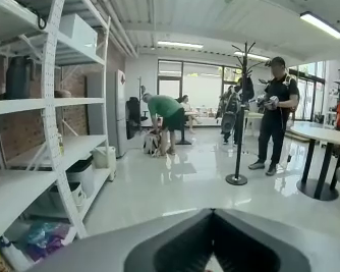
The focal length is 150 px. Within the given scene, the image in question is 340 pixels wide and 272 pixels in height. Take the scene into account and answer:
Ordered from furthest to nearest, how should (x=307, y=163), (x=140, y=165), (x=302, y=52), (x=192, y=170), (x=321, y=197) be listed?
(x=302, y=52) > (x=140, y=165) > (x=192, y=170) > (x=307, y=163) > (x=321, y=197)

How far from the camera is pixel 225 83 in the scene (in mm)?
4748

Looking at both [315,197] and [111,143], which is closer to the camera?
[315,197]

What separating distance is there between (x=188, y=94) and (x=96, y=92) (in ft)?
10.21

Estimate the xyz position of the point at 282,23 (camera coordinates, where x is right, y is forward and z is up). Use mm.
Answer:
(2172, 2205, 2406)

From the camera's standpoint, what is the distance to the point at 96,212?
4.460 feet

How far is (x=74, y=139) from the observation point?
1.64 meters

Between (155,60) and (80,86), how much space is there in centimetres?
306.2

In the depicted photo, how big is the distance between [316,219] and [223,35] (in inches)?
159.53

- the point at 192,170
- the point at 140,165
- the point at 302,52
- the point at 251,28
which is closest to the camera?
the point at 192,170

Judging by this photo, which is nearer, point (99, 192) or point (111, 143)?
point (99, 192)

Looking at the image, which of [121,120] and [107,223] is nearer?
[107,223]

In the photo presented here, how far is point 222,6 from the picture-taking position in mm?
2225

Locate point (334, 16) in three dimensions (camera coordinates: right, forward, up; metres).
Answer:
(2.735, 1.307, 2.240)

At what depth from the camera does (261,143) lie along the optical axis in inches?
76.17

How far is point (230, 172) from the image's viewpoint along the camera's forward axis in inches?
79.54

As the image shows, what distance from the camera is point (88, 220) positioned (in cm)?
124.8

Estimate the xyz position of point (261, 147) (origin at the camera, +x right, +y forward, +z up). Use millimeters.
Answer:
(1314, 1948, -167)

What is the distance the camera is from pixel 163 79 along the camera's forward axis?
4.87m

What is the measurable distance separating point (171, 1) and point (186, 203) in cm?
321.5

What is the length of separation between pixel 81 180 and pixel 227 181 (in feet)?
5.02

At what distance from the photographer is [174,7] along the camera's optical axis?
251.8 cm

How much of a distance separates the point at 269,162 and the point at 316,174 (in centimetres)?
80.7
